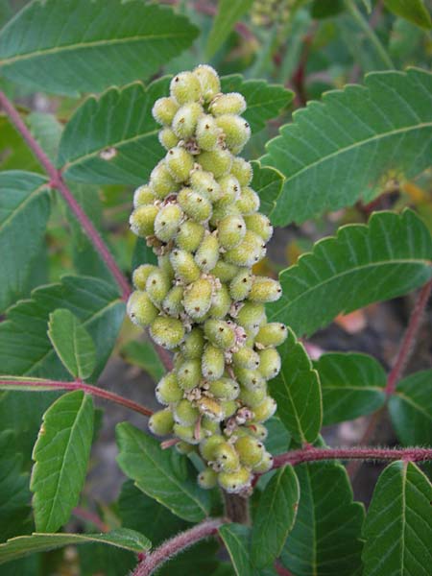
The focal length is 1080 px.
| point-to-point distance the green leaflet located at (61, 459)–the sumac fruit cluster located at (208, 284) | 4.6 centimeters. |
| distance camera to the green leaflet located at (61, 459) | 20.7 centimeters. |
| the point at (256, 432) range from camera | 21.5 centimeters. |
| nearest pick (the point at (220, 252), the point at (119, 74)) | The point at (220, 252). |
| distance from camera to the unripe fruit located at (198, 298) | 19.1 centimeters. |
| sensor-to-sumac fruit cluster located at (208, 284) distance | 19.3 centimeters. |
